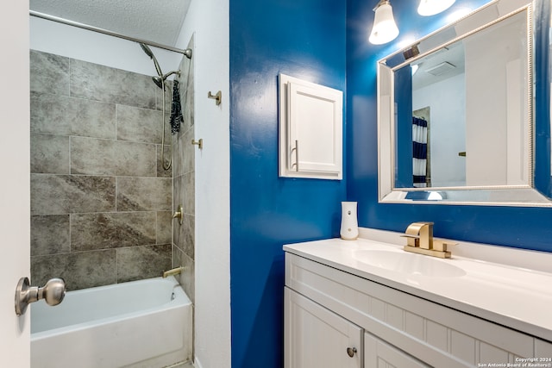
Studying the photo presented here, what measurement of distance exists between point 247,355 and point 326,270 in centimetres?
61

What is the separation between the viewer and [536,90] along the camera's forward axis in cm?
79

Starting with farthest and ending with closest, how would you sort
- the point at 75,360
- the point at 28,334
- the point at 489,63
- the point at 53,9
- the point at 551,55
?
the point at 53,9
the point at 75,360
the point at 489,63
the point at 551,55
the point at 28,334

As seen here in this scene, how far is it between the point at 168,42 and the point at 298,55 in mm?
1715

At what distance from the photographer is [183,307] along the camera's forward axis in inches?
65.7

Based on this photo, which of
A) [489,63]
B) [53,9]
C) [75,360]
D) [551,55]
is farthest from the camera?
[53,9]

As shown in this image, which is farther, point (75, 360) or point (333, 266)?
point (75, 360)

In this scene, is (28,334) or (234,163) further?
(234,163)

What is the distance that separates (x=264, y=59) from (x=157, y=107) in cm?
158

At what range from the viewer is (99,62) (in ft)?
6.82

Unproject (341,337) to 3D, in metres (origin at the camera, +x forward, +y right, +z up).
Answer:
(0.84, 0.23, -0.55)

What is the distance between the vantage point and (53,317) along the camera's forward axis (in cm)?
181

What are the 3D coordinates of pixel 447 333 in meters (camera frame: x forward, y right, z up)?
(0.58, 0.42, -0.37)

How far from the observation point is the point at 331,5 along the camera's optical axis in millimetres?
1443

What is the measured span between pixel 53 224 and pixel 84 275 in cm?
49

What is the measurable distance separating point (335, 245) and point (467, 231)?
1.79ft

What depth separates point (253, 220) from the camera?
1.15 metres

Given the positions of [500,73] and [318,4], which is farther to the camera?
[318,4]

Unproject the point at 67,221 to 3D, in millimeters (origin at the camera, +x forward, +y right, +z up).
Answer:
(1951, -1734, -316)

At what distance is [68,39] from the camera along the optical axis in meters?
1.97

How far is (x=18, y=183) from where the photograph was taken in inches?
17.9

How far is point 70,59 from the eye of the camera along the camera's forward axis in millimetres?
1968

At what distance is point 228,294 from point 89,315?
1.63 meters
